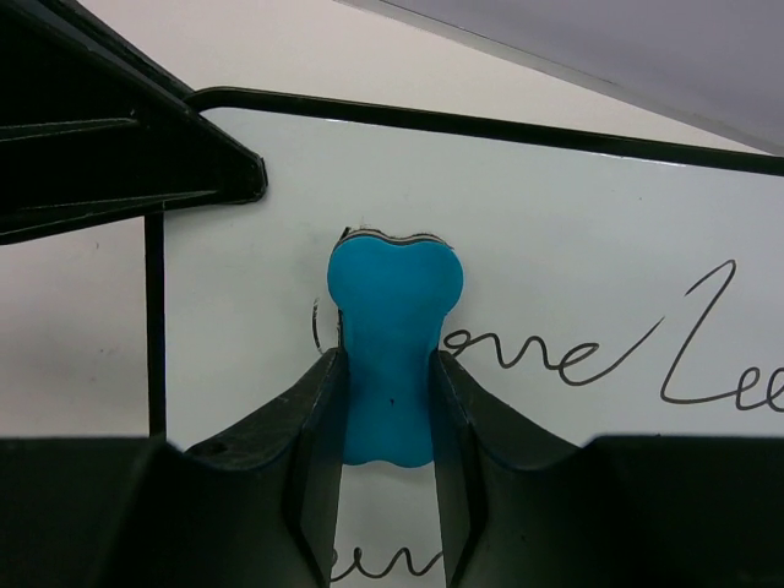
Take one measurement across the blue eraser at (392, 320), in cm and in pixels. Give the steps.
Actual size ≈ 6.8 cm
Endpoints: (384, 459), (397, 239)
Size in the image = √((397 − 384)² + (459 − 239)²) = 220 px
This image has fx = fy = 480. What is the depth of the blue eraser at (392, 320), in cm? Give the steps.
Distance from the camera = focal length × actual size ÷ size in the image = 480 × 6.8 ÷ 220 = 14.8 cm
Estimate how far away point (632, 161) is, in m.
0.147
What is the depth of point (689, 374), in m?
0.168
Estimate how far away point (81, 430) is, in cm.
28.8
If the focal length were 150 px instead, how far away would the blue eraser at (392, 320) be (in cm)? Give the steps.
Distance from the camera = focal length × actual size ÷ size in the image = 150 × 6.8 ÷ 220 = 4.6 cm
